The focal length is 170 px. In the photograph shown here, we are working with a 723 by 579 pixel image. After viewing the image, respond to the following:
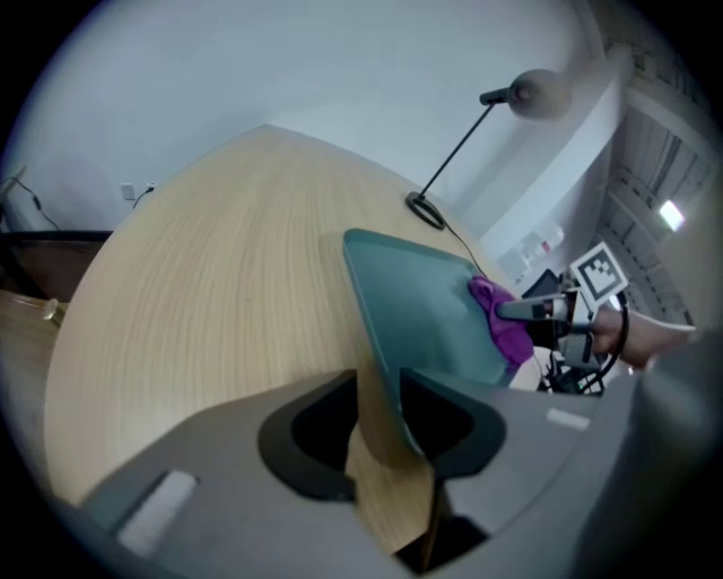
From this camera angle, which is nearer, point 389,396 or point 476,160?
point 389,396

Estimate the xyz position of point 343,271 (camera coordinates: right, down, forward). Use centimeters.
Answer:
(-1.9, -1.6, 16.6)

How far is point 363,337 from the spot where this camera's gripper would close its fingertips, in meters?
0.029

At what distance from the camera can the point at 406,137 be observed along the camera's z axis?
578mm

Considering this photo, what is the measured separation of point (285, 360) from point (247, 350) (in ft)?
0.077

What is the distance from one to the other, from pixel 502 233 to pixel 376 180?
94.3cm

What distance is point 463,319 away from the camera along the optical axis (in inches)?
8.35

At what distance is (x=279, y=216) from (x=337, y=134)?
0.633m

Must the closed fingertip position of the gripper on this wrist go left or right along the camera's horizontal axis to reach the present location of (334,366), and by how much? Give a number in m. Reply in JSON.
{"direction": "left", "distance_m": 0.027}

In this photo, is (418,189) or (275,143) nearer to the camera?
(275,143)

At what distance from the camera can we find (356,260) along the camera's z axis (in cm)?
17.9

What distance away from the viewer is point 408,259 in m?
0.228

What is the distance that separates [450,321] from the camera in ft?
0.632

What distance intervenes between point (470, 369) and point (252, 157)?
17.87 inches

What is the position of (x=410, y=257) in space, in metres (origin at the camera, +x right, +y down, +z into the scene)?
(0.067, -0.044, 0.234)

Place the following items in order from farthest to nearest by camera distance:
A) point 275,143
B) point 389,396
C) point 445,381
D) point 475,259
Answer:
point 475,259 → point 275,143 → point 389,396 → point 445,381

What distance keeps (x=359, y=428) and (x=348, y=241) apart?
0.180 metres

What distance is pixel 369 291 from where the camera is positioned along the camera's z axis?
0.525ft

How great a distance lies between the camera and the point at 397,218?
1.080 ft

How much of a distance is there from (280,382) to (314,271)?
0.093 meters

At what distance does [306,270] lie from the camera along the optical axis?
14.4 centimetres

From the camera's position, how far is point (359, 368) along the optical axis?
0.379 feet

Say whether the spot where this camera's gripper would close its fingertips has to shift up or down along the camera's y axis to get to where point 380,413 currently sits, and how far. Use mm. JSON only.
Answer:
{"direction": "down", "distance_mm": 43}

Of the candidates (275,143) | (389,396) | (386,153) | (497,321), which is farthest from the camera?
(386,153)

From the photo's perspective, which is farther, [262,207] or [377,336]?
[262,207]

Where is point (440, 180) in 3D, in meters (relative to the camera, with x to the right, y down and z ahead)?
(0.401, -0.567, 0.766)

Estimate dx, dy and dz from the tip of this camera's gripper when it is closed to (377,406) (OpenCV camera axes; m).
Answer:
(0.003, 0.038, 0.005)
